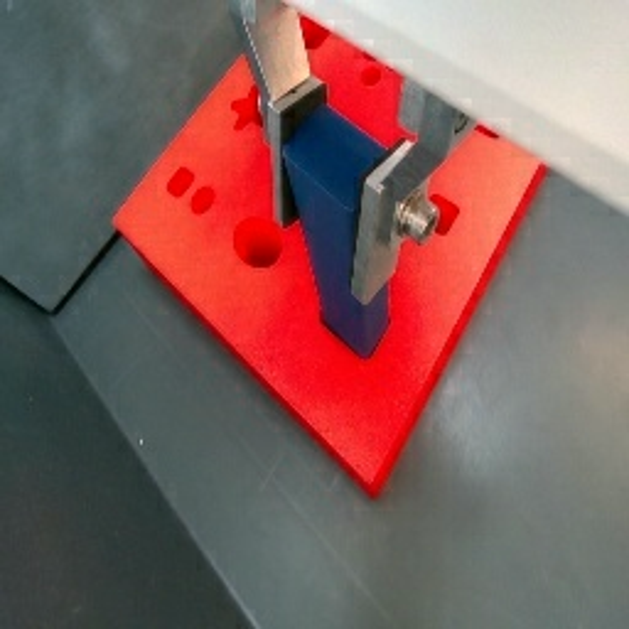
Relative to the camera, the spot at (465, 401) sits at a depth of 23.5 centimeters.
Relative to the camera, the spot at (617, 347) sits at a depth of 22.8 centimeters.
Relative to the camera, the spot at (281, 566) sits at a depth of 22.5 centimeters.
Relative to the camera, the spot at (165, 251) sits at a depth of 25.8 centimeters.
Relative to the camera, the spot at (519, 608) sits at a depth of 19.6 centimeters.
